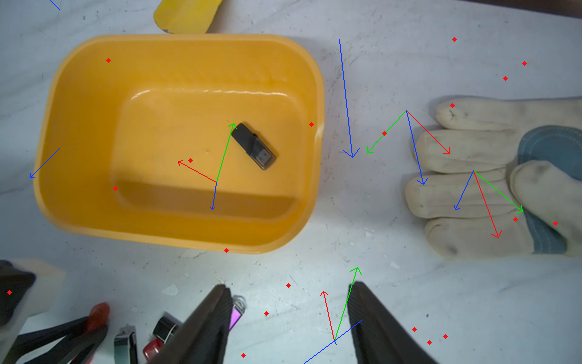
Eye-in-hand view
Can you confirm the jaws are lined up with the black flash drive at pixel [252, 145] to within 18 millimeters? no
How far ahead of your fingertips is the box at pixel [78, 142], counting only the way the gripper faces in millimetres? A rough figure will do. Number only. 132
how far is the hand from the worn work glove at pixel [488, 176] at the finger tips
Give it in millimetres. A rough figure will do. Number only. 218
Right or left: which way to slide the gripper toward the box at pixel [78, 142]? left
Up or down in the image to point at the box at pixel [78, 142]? up
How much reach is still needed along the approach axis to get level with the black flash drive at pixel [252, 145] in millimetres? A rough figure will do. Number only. 145
